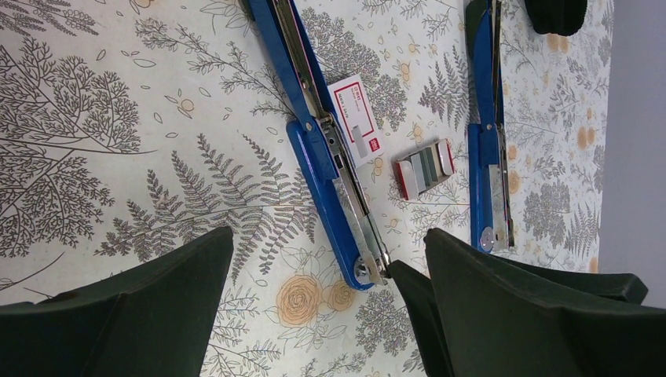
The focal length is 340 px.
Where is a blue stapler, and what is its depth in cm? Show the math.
Pixel: (320, 145)
Opposite edges: (294, 149), (341, 132)
Size in pixels = sqrt((341 - 294)^2 + (149 - 132)^2) = 50 px
True size: about 3.7 cm
Distance from the camera = focal length * true size / size in pixels = 340 * 3.7 / 50 = 25.2 cm
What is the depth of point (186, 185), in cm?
21.0
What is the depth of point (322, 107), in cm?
23.6
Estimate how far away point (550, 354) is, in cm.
6.5
